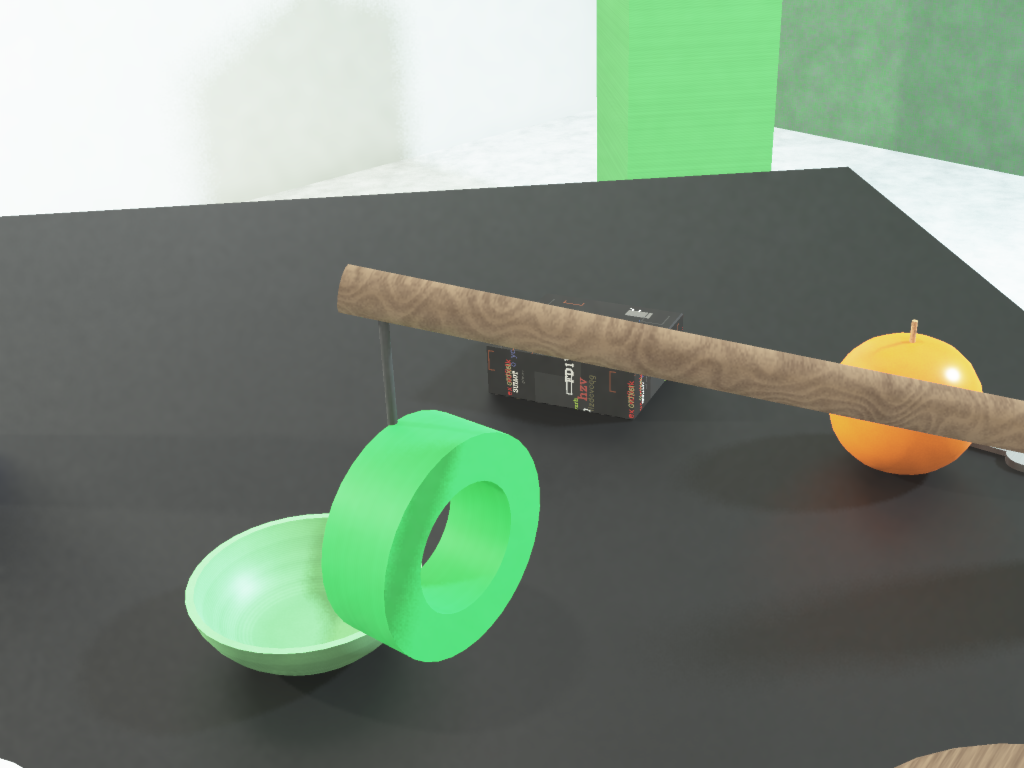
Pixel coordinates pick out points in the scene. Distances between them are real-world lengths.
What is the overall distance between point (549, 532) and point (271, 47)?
272.8 centimetres

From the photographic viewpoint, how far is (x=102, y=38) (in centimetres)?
270.0

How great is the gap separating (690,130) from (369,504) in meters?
1.950

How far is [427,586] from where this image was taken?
0.282 metres

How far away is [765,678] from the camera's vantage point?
42.0 centimetres

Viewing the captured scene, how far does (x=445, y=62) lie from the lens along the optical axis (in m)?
3.386

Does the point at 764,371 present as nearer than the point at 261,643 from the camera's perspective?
Yes

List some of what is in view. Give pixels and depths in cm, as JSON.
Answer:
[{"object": "bowl", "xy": [273, 601], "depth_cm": 46.4}]

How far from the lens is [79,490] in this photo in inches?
21.81

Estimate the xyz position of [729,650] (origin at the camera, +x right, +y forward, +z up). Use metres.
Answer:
(0.081, 0.435, -0.099)

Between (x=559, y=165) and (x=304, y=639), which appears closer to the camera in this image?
(x=304, y=639)

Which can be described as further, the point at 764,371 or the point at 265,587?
the point at 265,587

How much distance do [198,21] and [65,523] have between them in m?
2.560

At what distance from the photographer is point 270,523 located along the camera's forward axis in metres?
0.473

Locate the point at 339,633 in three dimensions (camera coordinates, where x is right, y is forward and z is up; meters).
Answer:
(-0.065, 0.445, -0.095)

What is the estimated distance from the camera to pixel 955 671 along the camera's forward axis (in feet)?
1.379

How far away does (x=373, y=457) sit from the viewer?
0.258m

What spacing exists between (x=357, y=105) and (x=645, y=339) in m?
3.113
